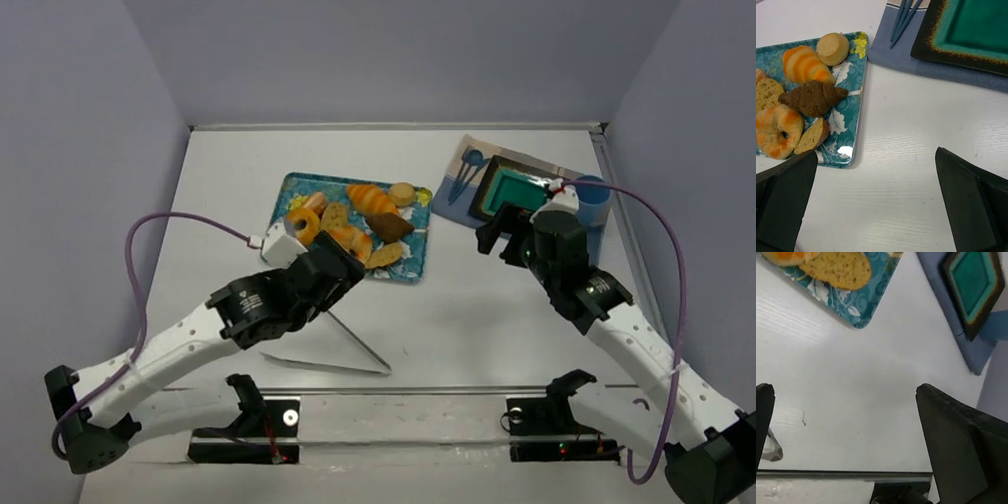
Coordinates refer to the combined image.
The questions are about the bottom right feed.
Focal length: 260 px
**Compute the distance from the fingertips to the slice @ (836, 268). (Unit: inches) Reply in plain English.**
My estimate: 9.0 in.

